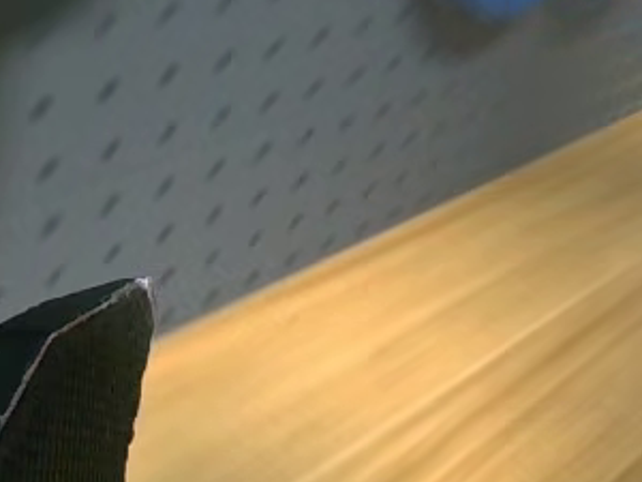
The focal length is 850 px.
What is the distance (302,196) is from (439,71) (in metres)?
0.093

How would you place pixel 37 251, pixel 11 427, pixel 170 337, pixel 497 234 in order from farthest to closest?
pixel 497 234, pixel 170 337, pixel 37 251, pixel 11 427

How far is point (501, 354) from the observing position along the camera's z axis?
1.342ft

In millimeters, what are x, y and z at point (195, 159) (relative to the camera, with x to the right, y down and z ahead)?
(-50, -33, 341)

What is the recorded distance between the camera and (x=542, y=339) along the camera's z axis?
1.382 feet

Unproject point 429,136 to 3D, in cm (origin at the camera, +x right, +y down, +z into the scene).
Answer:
(5.8, -5.6, 44.8)

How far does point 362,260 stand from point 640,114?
29.2 cm

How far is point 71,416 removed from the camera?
0.079 metres

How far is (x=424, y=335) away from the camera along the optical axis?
16.24 inches

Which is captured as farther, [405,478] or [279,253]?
[279,253]

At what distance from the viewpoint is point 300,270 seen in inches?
17.26

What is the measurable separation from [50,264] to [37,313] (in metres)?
0.248

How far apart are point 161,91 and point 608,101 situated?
38.0 centimetres

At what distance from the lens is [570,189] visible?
0.526 m

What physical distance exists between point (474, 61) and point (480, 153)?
7.4 centimetres

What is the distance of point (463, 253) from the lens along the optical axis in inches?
18.25

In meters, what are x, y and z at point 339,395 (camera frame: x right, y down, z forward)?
(0.008, 0.069, 0.380)

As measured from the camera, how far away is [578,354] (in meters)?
0.415

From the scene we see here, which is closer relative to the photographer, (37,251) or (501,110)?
(37,251)

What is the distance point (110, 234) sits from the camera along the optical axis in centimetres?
33.3

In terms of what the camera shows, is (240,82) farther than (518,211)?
No

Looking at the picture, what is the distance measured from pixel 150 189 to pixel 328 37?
0.313 ft

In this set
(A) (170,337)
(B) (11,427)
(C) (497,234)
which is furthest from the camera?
(C) (497,234)
